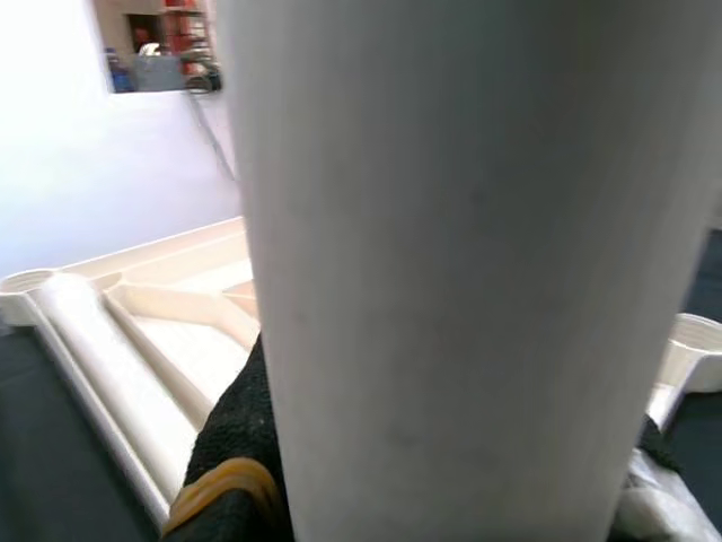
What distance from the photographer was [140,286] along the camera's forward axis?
387 millimetres

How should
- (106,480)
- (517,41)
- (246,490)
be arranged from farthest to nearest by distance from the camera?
1. (106,480)
2. (246,490)
3. (517,41)

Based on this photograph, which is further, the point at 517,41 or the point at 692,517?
the point at 692,517

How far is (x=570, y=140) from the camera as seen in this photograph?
4.3 cm

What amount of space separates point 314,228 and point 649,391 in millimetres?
50

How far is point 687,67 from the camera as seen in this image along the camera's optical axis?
0.042m

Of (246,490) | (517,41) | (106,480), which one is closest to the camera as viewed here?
(517,41)

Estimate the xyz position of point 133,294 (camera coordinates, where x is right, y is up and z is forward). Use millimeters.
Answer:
(-187, -23, 380)

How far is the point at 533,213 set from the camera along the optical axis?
0.149 feet

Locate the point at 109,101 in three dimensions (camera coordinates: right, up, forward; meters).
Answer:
(-0.436, 0.289, 0.800)

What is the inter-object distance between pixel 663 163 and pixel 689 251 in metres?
0.014

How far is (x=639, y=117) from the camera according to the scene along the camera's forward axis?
4.2 centimetres

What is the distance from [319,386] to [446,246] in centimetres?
2.5

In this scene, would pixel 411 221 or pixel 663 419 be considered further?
pixel 663 419

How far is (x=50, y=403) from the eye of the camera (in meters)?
0.279

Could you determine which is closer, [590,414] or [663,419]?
[590,414]

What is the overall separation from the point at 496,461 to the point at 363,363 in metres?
0.022

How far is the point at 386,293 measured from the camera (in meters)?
0.051

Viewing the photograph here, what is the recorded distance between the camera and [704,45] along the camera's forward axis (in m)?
0.041

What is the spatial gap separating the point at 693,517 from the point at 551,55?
0.062 metres

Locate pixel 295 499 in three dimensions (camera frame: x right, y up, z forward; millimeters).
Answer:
(-9, -32, 63)

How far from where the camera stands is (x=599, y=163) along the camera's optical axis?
0.044 m
